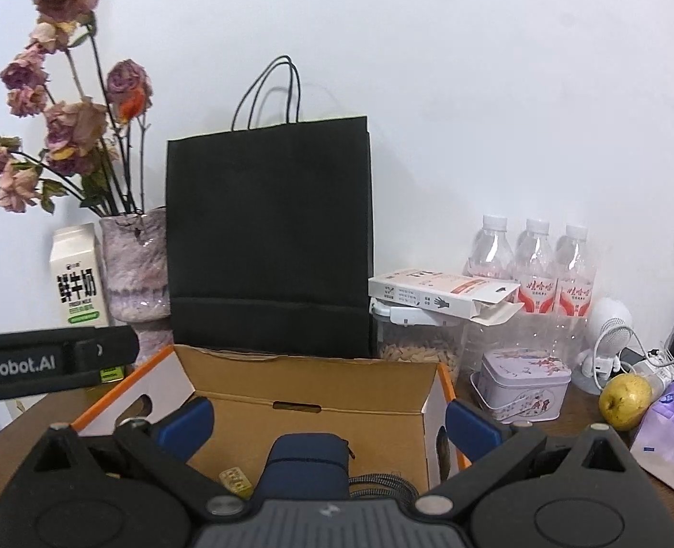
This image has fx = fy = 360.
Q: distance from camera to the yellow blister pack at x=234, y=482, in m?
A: 0.275 m
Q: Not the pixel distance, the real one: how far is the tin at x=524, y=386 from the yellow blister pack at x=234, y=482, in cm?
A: 31.9 cm
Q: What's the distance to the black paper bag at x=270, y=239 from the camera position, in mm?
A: 386 mm
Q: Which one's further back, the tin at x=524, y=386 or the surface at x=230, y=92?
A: The surface at x=230, y=92
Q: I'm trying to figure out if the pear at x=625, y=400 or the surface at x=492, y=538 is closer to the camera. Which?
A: The surface at x=492, y=538
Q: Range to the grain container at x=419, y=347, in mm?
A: 398 mm
